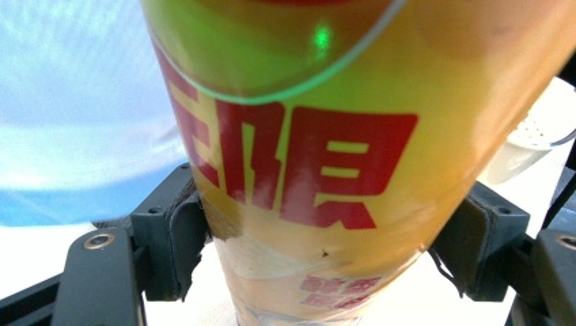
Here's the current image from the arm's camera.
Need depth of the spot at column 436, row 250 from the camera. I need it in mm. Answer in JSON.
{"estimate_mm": 90}
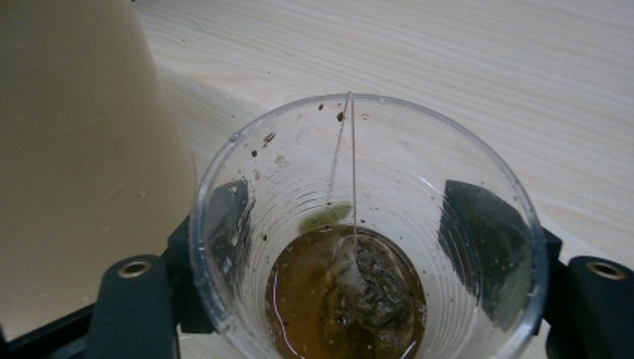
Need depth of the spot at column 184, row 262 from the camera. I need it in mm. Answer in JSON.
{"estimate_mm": 70}
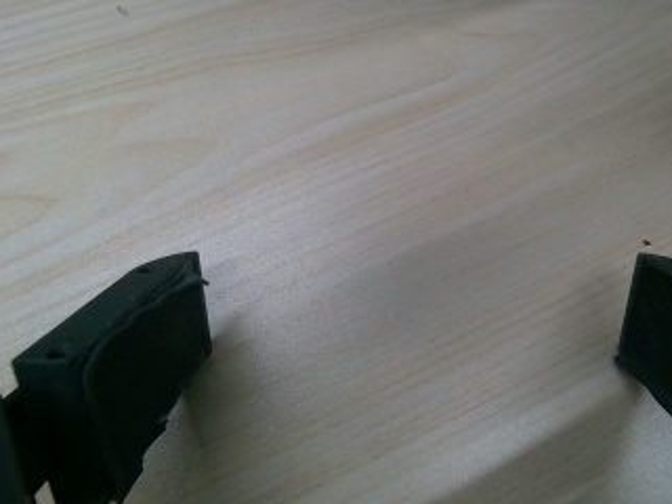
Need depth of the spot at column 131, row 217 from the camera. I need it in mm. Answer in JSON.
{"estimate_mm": 123}
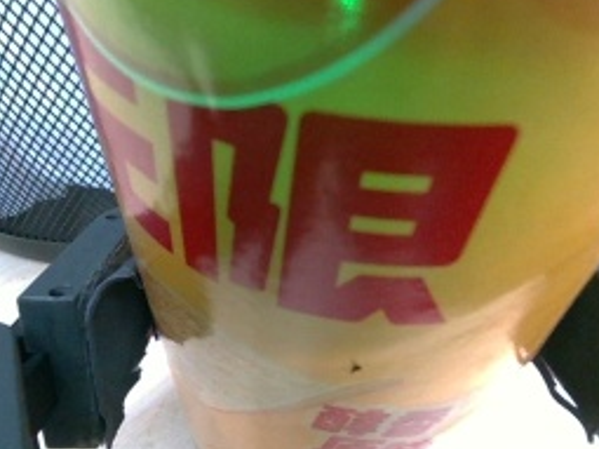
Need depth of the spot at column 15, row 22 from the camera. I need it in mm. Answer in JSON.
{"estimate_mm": 146}
